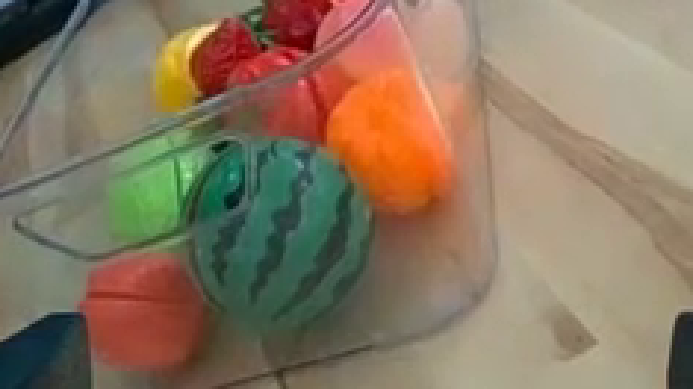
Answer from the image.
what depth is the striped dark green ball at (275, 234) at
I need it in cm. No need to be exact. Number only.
29

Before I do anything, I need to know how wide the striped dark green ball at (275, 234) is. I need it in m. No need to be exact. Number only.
0.06

